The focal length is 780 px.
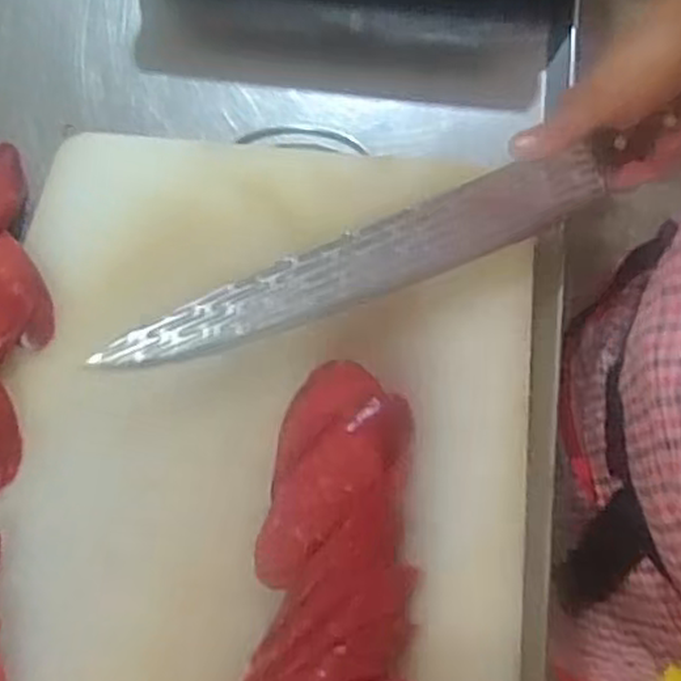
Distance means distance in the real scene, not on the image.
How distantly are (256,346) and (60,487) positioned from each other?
0.117 meters

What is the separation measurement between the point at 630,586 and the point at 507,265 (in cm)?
19.1

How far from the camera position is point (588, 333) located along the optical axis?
0.518 m

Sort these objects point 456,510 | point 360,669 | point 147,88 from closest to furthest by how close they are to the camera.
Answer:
point 360,669 < point 456,510 < point 147,88

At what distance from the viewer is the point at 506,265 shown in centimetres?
42.2

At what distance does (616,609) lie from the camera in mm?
502

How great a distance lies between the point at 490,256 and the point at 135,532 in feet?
0.741

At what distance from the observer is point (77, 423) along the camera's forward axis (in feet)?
1.366

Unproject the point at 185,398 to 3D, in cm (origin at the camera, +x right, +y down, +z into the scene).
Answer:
(-7.9, 2.6, 41.4)

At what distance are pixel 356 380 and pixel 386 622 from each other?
10.5 cm

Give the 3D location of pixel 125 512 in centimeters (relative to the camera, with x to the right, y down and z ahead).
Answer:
(-10.5, 7.9, 41.0)

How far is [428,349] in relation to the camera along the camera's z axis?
421mm

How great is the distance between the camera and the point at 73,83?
0.522 m

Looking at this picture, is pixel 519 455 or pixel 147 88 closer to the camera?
pixel 519 455

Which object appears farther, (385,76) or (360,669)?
(385,76)

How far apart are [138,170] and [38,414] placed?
0.482ft

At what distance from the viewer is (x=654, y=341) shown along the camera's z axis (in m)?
0.322

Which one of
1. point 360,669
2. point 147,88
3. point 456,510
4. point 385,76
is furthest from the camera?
point 385,76

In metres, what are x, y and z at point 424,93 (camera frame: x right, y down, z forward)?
(0.071, -0.208, 0.626)

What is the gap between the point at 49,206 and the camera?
1.513 ft

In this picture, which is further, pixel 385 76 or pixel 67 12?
pixel 385 76

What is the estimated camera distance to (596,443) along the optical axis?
0.465 metres
